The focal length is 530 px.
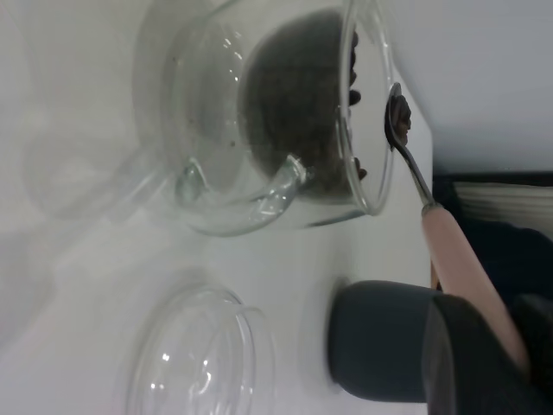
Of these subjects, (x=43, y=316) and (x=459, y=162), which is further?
(x=459, y=162)

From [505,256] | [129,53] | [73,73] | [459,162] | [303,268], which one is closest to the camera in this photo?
[73,73]

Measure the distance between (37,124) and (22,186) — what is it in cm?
2.0

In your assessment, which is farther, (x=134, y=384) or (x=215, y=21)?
(x=215, y=21)

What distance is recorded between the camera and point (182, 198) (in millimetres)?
229

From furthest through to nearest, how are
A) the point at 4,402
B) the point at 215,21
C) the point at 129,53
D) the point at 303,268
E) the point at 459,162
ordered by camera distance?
the point at 459,162
the point at 303,268
the point at 215,21
the point at 129,53
the point at 4,402

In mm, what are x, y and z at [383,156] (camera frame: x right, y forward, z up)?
(48, 250, 27)

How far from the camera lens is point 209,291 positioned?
9.78 inches

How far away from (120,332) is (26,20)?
108 millimetres

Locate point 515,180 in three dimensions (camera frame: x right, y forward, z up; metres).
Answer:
(0.518, 1.186, 0.074)

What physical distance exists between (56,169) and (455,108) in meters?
0.748

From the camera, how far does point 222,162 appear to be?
257mm

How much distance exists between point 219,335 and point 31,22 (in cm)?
15.8

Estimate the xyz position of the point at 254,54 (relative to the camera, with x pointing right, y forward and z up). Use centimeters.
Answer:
(-1.1, 20.7, 6.2)

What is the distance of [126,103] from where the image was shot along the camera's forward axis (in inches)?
7.73

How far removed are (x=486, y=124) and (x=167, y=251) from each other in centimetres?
77.6

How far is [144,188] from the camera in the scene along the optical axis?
206 mm

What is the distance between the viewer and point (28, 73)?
15.7 centimetres

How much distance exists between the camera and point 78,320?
0.578ft

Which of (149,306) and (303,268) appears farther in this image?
(303,268)

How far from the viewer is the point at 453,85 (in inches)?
29.18

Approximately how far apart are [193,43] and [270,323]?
0.162 metres

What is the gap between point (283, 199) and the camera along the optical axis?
7.00 inches
